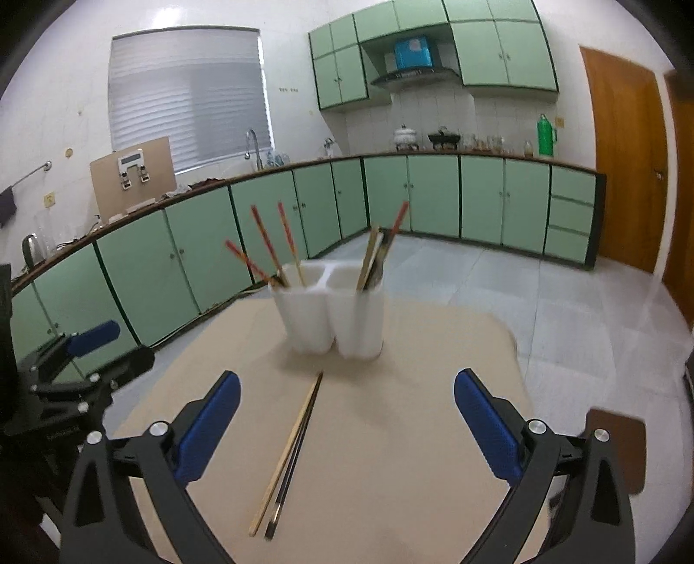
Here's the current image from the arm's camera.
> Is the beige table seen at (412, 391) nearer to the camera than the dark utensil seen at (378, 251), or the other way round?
That would be the dark utensil.
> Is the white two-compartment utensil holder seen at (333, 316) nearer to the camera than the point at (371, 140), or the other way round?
That would be the white two-compartment utensil holder seen at (333, 316).
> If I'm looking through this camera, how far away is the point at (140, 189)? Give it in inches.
Its depth is about 43.8 in.
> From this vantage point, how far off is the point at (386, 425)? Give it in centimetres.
About 27.4 cm from the camera.
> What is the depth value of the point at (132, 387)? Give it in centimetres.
The depth is 99.7 cm.
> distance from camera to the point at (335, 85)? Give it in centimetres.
206.4 cm.
